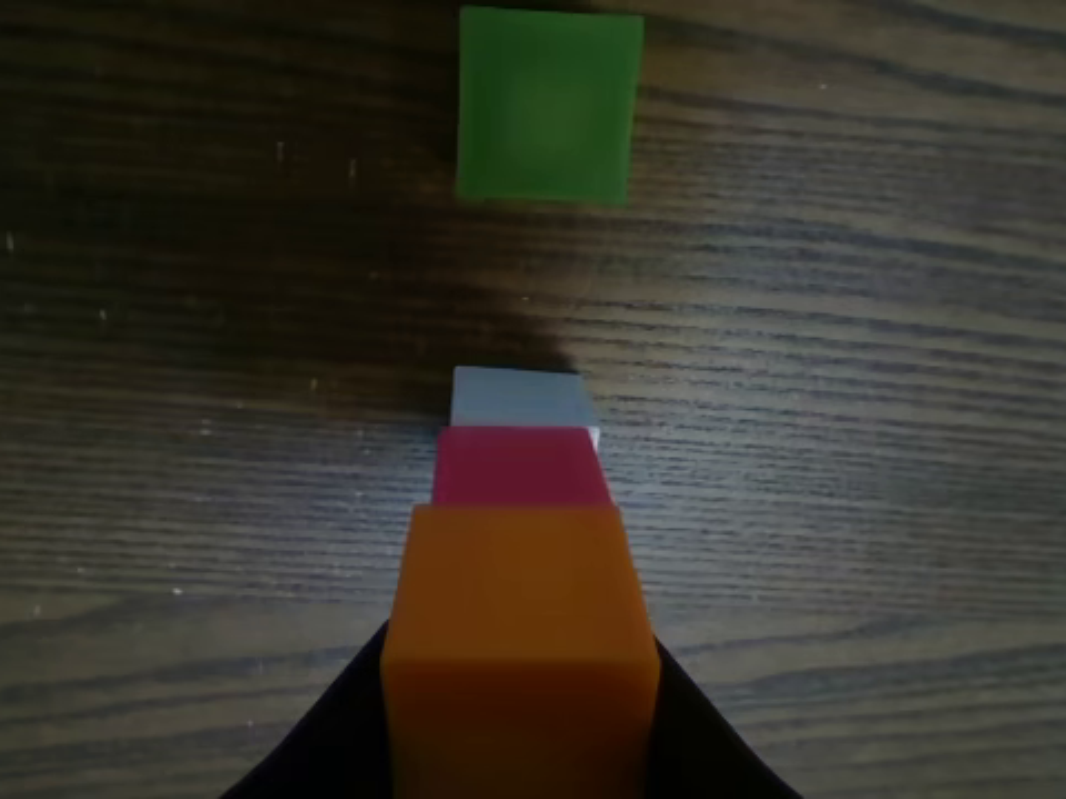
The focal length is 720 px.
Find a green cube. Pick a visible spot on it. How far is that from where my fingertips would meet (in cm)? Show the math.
Where the fingertips would meet: at (509, 666), depth: about 9.7 cm
Green cube: at (547, 100), depth: about 10.2 cm
Ahead = object depth - fingertip depth = 10.2 - 9.7 = 0.5 cm
Right of the fingertips: about 0.5 cm
Down from the fingertips: about -7.8 cm
Total distance = sqrt(ahead^2 + right^2 + down^2) = sqrt(0.5^2 + 0.5^2 + (-7.8)^2) = 7.8 cm
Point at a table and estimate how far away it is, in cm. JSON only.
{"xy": [969, 447], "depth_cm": 15.8}
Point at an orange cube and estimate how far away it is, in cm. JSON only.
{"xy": [518, 642], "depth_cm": 7.4}
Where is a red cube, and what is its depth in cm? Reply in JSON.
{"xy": [518, 469], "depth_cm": 10.4}
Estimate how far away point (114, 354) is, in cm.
14.1
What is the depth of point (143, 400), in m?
0.145
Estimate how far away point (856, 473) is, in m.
0.159
